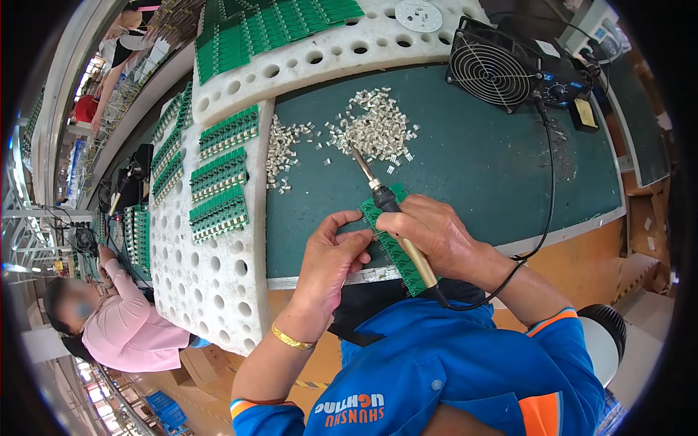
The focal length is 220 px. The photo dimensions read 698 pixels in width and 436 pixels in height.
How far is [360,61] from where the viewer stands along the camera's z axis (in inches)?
10.30

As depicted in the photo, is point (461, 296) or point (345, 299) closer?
point (461, 296)

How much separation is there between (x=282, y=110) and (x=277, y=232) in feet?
0.677

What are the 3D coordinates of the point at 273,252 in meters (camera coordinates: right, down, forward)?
(-0.111, 0.048, 0.336)

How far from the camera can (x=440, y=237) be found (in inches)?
7.91

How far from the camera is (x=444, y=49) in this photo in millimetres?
238

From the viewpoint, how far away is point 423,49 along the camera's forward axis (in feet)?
0.795

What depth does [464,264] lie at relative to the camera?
0.213 metres

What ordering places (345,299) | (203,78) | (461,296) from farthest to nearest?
(345,299)
(461,296)
(203,78)

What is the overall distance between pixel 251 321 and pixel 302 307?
16.3 cm

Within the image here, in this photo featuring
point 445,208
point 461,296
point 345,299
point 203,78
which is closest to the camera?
point 445,208

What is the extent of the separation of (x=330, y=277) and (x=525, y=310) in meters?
0.272

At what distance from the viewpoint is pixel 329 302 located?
0.760 feet

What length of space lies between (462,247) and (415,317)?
20.0cm

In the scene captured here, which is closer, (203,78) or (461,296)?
(203,78)

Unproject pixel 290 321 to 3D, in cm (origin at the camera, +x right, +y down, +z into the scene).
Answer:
(-5.7, 10.4, 21.2)

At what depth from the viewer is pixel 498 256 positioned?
0.224m

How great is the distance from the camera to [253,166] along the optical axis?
0.310 meters

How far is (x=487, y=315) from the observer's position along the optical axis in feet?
1.221

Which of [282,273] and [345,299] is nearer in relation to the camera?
[282,273]

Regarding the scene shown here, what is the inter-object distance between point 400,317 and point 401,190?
0.757ft

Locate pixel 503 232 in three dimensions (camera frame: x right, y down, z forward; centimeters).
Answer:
(22.6, 1.5, 25.7)

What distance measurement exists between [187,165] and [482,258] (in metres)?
0.507
